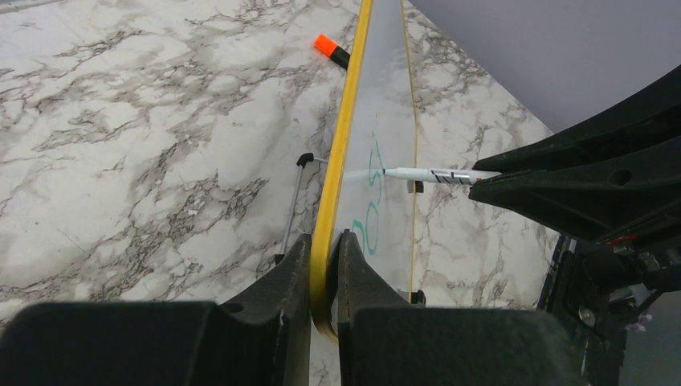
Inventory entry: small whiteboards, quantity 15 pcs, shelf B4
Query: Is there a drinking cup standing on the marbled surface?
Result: No, there is no drinking cup in view on the marbled surface.
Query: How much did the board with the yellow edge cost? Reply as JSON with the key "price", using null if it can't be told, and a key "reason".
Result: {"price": null, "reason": "The photo does not show what the board cost."}
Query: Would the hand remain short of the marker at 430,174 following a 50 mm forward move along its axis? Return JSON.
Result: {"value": true}
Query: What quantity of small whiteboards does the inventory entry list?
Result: 15 pcs
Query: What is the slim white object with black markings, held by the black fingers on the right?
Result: A marker pen
